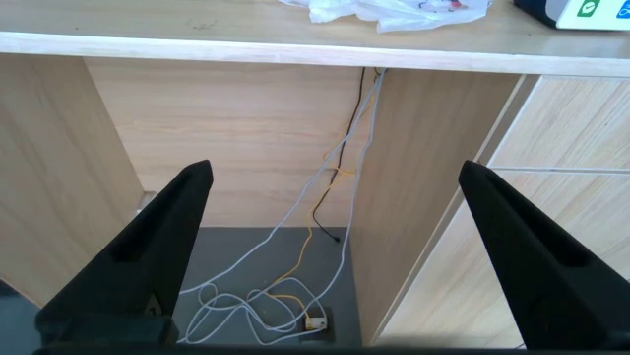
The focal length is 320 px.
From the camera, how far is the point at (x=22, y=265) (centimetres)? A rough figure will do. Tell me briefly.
In camera coordinates, the point at (x=22, y=265) has a depth of 65 centimetres.
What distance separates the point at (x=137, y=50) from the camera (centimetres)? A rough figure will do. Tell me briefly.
From where the picture was taken, the point at (x=137, y=50) is about 28 centimetres away.
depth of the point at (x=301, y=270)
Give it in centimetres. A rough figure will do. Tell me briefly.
Relative to the camera, the point at (x=301, y=270) sits at a depth of 120 centimetres.
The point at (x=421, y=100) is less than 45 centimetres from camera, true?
Nope.
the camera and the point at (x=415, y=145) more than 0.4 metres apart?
Yep.
